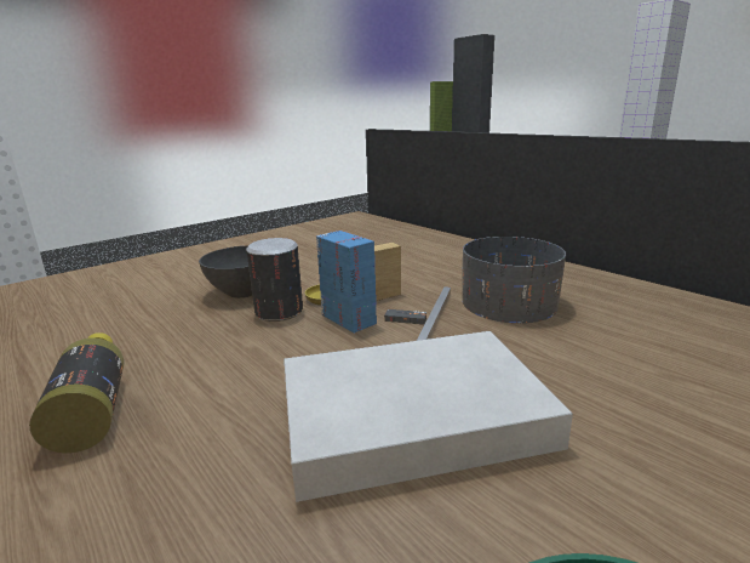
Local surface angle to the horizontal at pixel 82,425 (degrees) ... 90
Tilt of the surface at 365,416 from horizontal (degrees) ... 0
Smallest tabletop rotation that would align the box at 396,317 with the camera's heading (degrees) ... 75
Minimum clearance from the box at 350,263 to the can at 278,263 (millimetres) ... 33
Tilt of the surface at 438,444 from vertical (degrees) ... 1
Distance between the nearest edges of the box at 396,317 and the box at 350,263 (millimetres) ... 14
